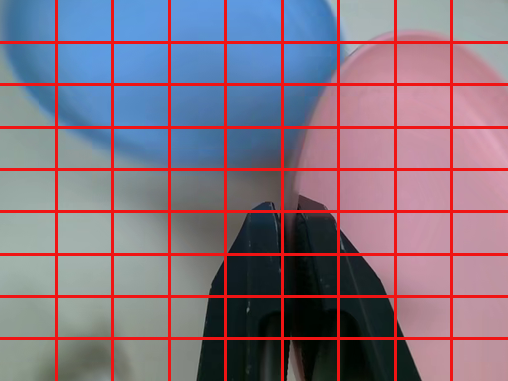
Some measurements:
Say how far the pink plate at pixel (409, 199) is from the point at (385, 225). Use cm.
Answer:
2.3 cm.
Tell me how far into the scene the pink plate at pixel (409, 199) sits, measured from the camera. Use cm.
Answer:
14.6 cm.
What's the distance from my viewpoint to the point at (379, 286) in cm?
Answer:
6.5 cm.
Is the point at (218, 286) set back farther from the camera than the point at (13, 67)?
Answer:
No.
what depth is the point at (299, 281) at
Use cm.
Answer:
7.2 cm.
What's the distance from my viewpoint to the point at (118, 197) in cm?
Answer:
17.6 cm.
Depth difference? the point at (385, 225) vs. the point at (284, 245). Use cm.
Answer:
5.9 cm.
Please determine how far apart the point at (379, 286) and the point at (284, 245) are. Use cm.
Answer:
2.1 cm.
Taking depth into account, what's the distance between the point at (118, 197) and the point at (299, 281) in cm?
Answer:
13.5 cm.
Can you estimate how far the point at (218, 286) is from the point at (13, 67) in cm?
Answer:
18.8 cm.
